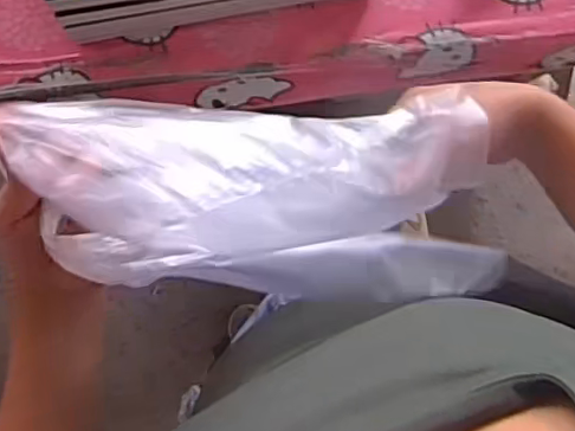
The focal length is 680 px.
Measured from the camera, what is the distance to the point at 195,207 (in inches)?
12.01

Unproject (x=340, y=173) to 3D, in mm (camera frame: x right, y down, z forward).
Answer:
(27, -22, 351)

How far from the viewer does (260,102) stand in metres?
0.619

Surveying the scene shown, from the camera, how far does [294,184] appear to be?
1.094 ft

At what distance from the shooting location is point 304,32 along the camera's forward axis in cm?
57.0

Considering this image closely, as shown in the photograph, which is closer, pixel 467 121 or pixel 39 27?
pixel 467 121

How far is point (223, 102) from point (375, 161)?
0.273 m

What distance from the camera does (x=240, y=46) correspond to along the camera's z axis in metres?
0.569

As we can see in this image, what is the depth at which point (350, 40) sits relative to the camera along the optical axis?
1.869 feet

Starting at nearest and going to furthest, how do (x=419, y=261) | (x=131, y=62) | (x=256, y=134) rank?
(x=256, y=134) → (x=419, y=261) → (x=131, y=62)

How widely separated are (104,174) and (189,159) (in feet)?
0.132

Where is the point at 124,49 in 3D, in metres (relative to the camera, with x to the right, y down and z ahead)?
(-0.136, -0.139, 0.563)

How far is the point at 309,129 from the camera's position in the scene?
1.175ft

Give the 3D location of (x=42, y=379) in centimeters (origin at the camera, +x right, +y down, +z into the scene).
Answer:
(-15.5, 10.4, 42.9)

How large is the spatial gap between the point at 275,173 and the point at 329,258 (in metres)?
0.086

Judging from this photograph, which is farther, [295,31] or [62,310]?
[295,31]

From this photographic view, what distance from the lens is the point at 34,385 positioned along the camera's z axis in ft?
1.404

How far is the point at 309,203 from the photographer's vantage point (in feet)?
1.125

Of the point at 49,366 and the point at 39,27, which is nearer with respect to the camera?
the point at 49,366

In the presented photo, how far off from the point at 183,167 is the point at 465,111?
189 millimetres

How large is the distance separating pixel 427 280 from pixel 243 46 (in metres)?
0.269

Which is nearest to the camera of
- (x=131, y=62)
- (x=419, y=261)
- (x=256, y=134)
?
(x=256, y=134)

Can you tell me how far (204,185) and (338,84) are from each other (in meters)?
0.330
